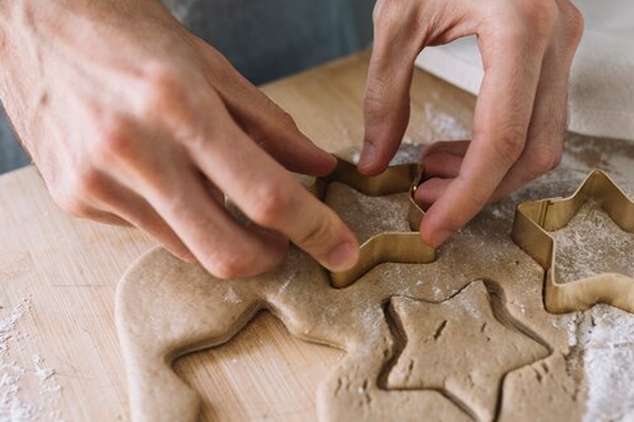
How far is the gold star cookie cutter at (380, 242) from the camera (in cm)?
34.4
